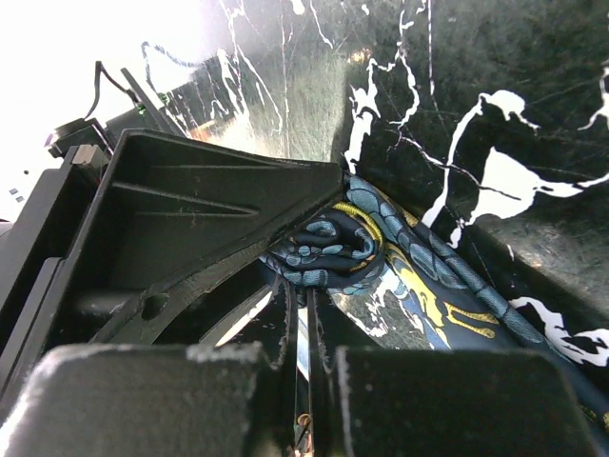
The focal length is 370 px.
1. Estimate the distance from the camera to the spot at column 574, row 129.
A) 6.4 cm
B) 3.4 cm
A) 6.4 cm
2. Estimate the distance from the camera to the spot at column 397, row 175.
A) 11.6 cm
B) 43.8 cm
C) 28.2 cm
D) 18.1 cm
A) 11.6 cm
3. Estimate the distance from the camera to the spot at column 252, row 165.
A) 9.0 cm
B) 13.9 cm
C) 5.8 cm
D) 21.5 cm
B) 13.9 cm
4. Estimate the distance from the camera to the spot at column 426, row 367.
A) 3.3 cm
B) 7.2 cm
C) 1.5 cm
A) 3.3 cm
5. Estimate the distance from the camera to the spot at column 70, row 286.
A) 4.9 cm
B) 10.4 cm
B) 10.4 cm
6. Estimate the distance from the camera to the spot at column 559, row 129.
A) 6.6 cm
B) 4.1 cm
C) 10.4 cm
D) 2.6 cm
A) 6.6 cm
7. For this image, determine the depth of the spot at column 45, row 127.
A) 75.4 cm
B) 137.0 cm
A) 75.4 cm
